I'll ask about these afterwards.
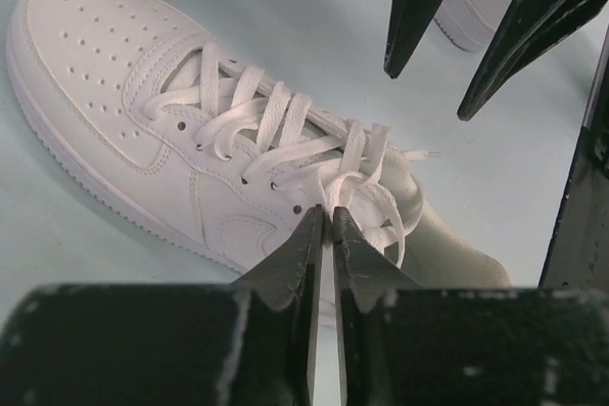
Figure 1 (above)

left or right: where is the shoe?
left
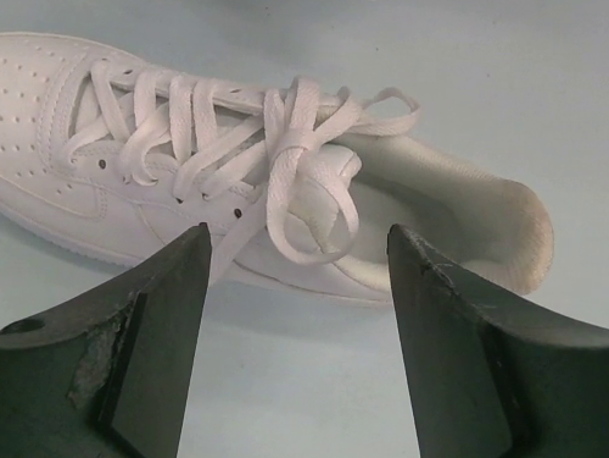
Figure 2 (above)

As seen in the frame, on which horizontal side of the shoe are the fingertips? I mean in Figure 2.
right
